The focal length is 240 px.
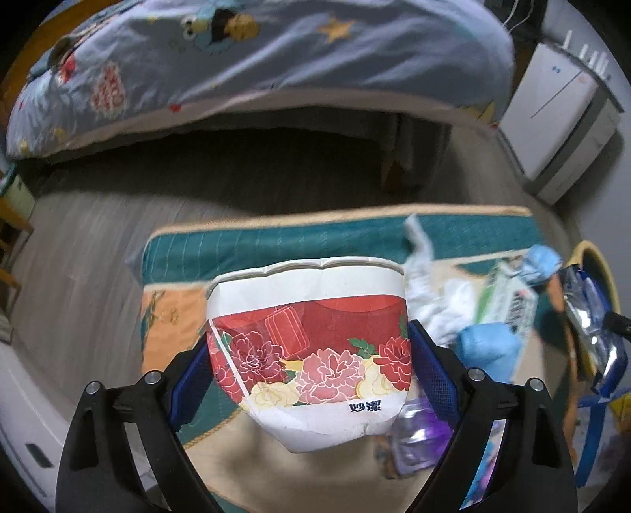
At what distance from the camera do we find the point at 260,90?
310 millimetres

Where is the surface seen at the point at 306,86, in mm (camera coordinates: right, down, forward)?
(-14, -259, 293)

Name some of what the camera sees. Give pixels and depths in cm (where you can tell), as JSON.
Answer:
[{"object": "green-white packet", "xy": [508, 296], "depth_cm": 19.2}, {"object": "white appliance", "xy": [560, 118]}, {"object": "quilt", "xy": [236, 59], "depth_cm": 27.9}, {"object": "purple wrapper", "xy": [418, 438], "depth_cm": 14.9}, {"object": "paper cup", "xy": [307, 335], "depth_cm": 8.7}]

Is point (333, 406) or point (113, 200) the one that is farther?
point (113, 200)

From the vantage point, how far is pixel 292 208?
1.735 feet

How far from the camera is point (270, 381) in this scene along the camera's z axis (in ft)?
0.268

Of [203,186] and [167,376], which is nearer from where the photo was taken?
[167,376]

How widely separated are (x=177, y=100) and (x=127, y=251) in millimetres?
371

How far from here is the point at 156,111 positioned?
35.0cm

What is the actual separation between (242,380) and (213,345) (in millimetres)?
19

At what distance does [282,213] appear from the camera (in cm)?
52.2

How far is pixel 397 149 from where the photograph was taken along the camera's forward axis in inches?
15.62

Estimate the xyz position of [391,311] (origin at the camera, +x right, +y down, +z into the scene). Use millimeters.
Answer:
(30, 20, 93)

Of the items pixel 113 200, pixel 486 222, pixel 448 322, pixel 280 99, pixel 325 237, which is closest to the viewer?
pixel 448 322

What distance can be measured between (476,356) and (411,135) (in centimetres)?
37.4

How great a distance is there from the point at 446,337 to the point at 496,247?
15.5cm

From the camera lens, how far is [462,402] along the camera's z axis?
0.189 ft

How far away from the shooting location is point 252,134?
640 mm
